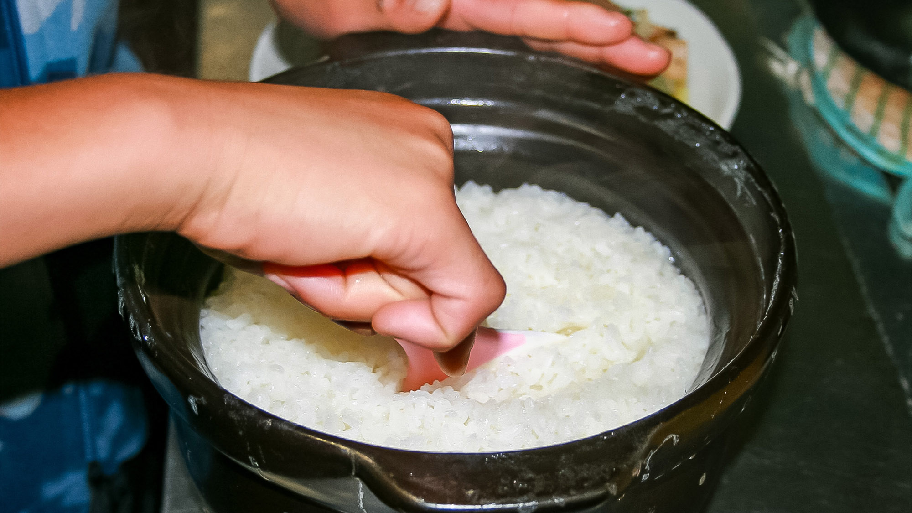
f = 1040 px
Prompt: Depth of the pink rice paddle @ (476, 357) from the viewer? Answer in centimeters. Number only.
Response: 39.8

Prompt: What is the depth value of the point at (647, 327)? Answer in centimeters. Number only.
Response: 41.7

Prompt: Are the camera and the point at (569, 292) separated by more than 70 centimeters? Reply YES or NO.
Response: NO

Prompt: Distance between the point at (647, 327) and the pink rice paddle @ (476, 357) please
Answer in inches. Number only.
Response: 2.8

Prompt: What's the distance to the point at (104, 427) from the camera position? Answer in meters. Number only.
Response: 0.504

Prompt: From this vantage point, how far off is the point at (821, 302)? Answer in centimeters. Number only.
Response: 52.3

